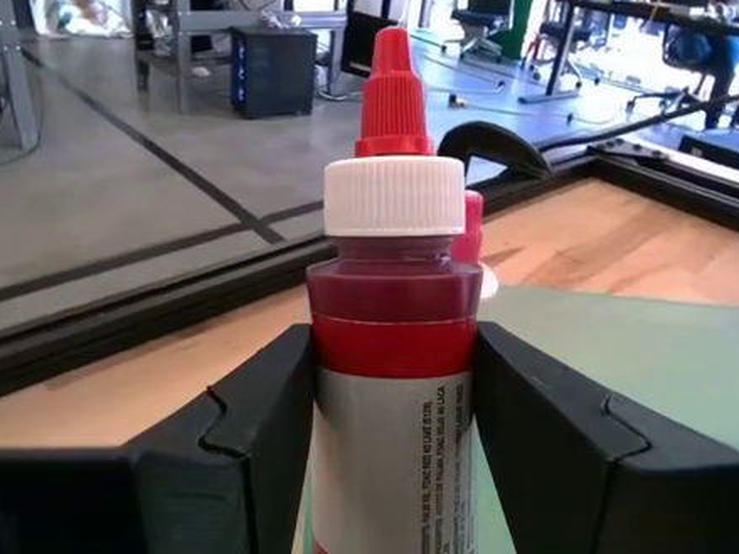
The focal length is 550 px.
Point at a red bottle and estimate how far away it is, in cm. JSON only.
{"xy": [394, 295], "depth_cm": 9.0}
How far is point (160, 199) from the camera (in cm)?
217.4
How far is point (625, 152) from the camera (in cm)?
53.8
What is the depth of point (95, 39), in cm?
450.2
